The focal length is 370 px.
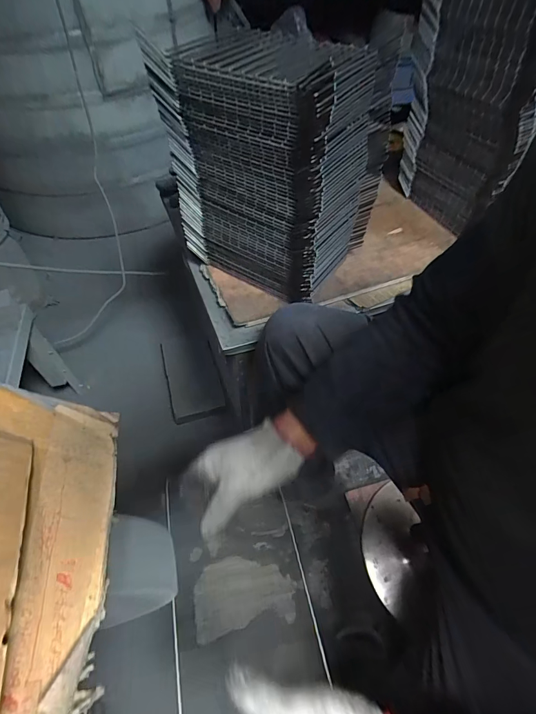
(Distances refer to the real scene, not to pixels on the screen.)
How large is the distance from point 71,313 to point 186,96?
1.107 meters

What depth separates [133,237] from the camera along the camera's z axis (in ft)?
5.110

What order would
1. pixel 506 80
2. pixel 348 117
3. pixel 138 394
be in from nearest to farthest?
pixel 348 117 → pixel 506 80 → pixel 138 394

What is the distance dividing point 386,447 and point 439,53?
80.5cm

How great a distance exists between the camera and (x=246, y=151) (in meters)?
0.542

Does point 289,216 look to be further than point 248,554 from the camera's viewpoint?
No

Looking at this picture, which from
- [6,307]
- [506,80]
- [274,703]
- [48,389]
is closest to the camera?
[274,703]

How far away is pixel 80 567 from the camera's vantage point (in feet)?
0.703

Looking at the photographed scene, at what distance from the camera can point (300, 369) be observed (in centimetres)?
54.9

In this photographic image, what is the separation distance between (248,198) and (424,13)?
1.947 feet

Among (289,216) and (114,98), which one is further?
(114,98)

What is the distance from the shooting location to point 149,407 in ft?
3.764

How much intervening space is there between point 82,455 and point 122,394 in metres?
0.951

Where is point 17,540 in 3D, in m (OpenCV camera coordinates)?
(-0.128, 0.094, 0.187)

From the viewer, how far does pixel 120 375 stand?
114.3 centimetres

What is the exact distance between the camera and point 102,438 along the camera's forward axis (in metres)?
0.272

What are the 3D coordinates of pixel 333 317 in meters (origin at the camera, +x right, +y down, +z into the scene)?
(0.101, -0.060, 0.564)

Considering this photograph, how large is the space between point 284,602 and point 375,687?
0.239 m

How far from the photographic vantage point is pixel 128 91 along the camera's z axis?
1.240 m

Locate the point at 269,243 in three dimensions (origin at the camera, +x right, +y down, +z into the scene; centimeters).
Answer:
(0.4, -19.3, 62.6)

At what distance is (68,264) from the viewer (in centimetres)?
143.5

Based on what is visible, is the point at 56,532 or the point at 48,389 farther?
the point at 48,389

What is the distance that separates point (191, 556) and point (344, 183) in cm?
84.2
